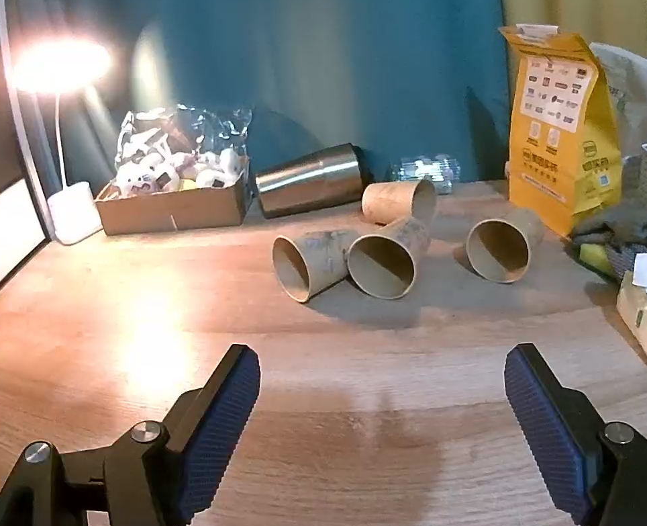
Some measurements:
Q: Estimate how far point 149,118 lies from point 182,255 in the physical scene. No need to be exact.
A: That's roughly 25 cm.
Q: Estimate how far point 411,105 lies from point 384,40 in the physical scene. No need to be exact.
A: That's roughly 11 cm.
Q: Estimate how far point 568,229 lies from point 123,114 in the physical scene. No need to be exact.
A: That's roughly 71 cm.
